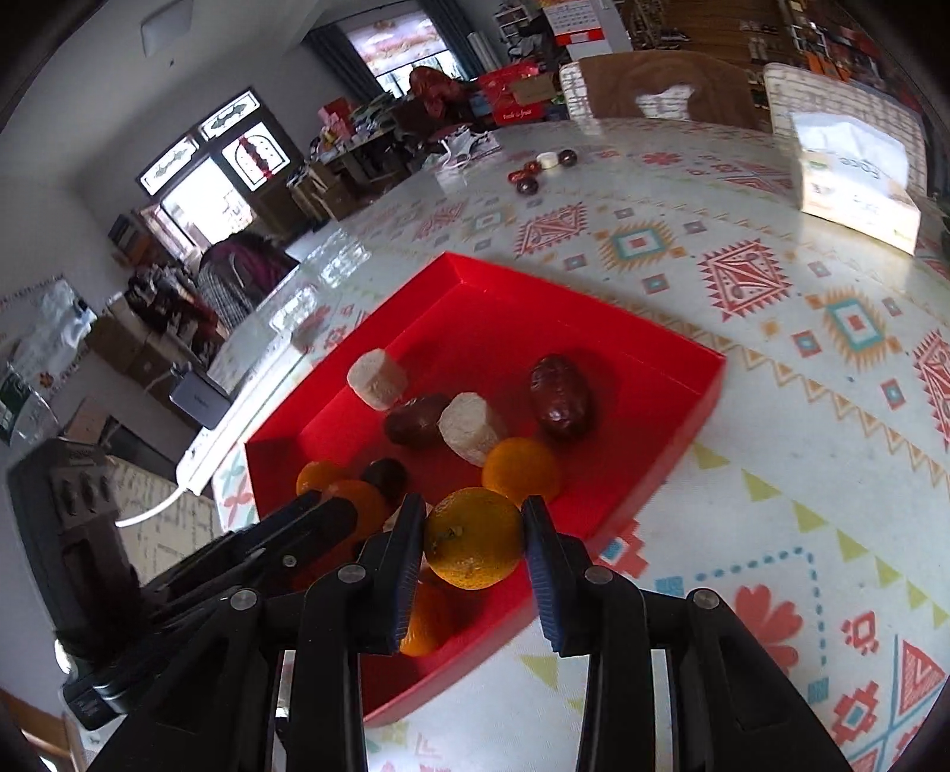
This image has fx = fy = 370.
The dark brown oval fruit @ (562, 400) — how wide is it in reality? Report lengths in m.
0.028 meters

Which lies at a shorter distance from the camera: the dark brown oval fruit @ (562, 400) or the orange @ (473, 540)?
the orange

